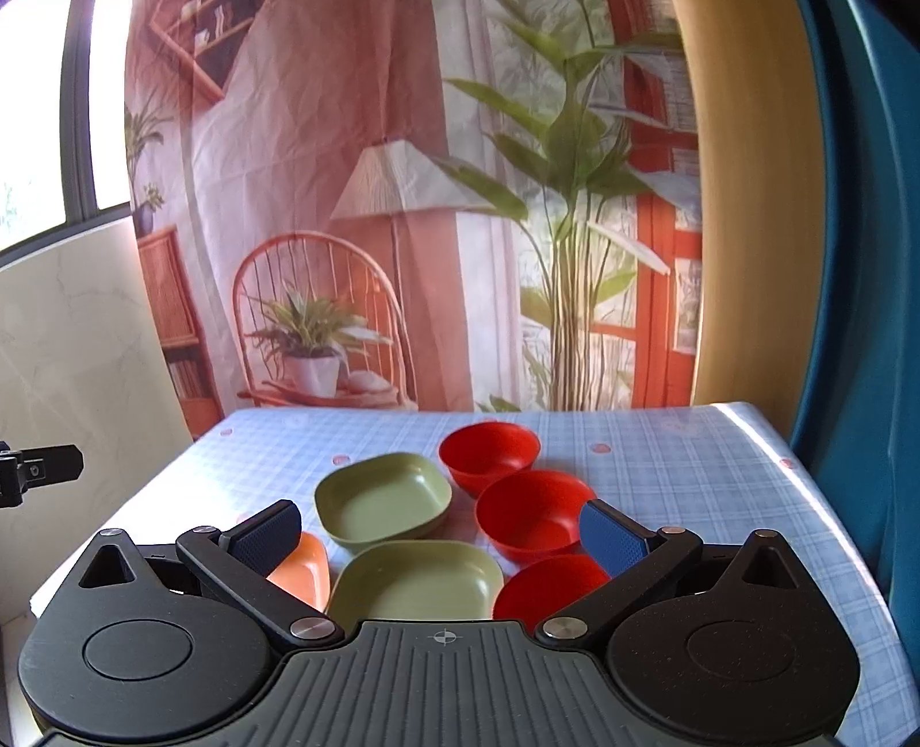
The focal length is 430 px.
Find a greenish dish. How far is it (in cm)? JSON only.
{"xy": [391, 496], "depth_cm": 51.3}
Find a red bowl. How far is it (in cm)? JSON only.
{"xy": [483, 452], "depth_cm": 55.5}
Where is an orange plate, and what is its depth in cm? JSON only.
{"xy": [302, 574], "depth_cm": 40.5}
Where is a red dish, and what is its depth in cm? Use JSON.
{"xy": [557, 582], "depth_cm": 33.5}
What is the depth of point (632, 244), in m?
0.588
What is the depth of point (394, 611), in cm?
35.5
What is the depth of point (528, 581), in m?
0.331
